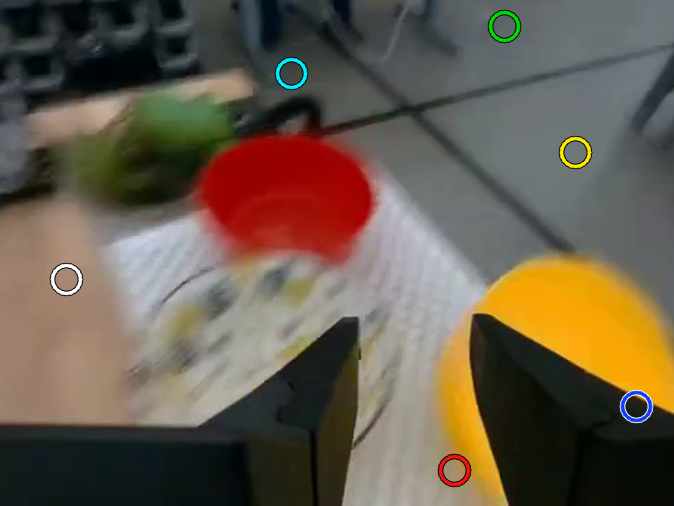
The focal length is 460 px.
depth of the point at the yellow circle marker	2.04 m
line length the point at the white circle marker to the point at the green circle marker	3.19 m
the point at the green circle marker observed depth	2.91 m
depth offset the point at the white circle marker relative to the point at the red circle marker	0.24 m
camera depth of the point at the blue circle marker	0.06 m
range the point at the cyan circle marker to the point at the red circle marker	2.41 m
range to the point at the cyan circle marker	2.39 m
